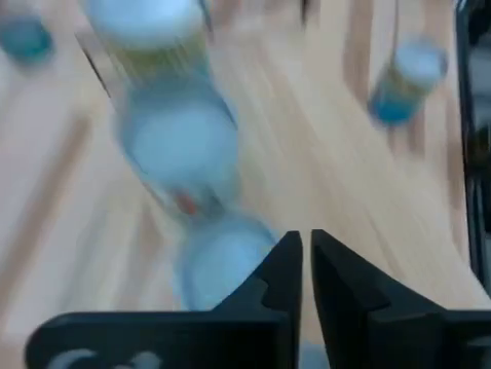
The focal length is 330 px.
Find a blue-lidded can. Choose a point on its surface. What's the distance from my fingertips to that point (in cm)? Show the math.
Where the fingertips would meet: at (305, 245), depth ~ 11.0 cm
Blue-lidded can: at (416, 69), depth ~ 39.4 cm
Forward = object depth - fingertip depth = 39.4 - 11.0 = 28.4 cm
Right of the fingertips ~ 15.9 cm
Down from the fingertips ~ -16.0 cm
Total distance = sqrt(forward**2 + right**2 + down**2) = sqrt(28.4**2 + 15.9**2 + (-16.0)**2) = 36.3 cm
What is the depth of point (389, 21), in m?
0.559
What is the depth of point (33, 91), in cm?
44.2
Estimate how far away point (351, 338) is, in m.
0.068
